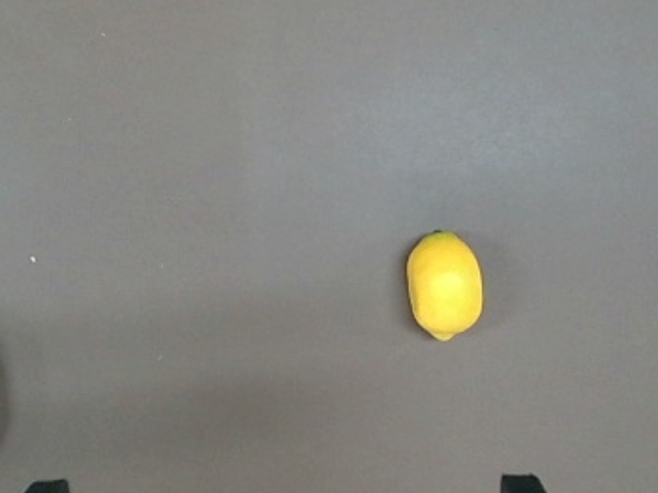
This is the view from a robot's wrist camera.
the lemon located at x=445, y=268 left or right of hand ... right
the lemon located at x=445, y=268 distance from lens ... 59.9 centimetres
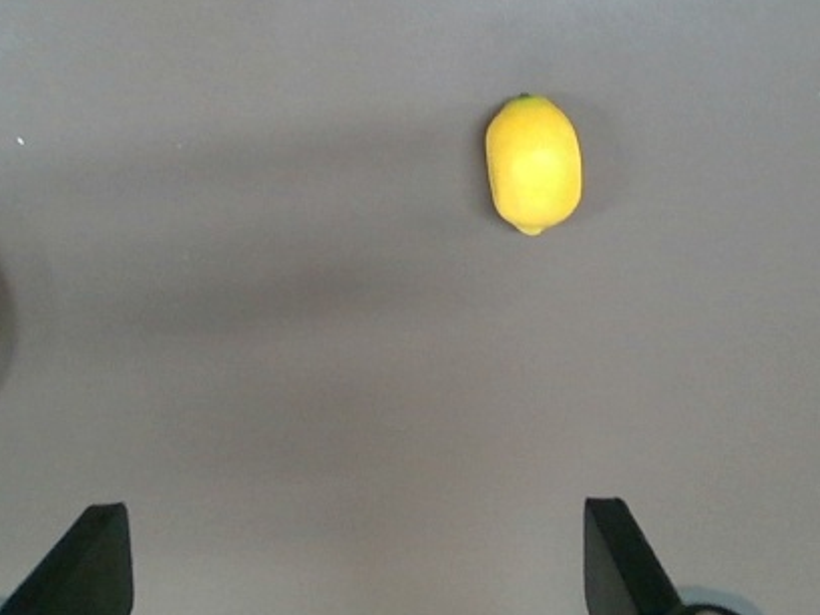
the lemon located at x=531, y=139 left or right of hand ... right
the lemon located at x=531, y=139 distance from lens ... 49.3 centimetres
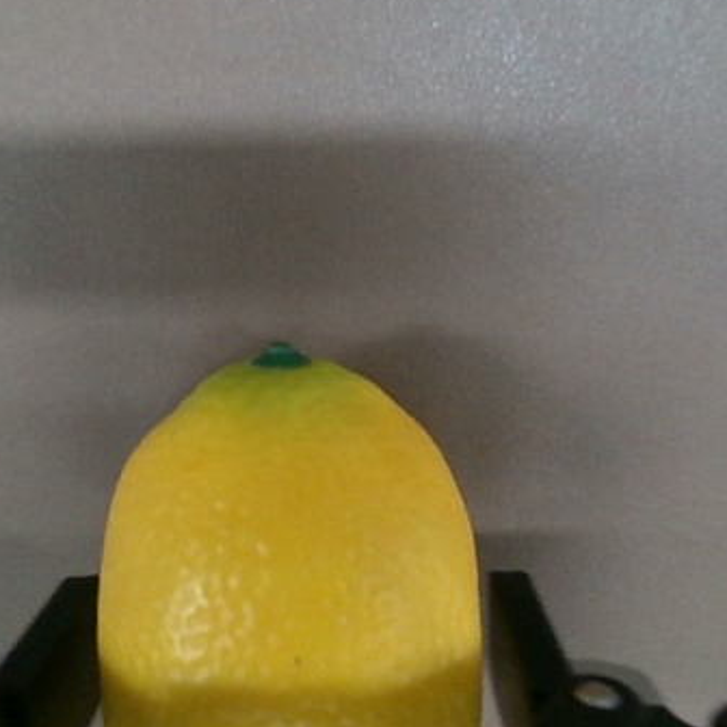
the lemon located at x=291, y=611 distance from lens ... 11.0 centimetres
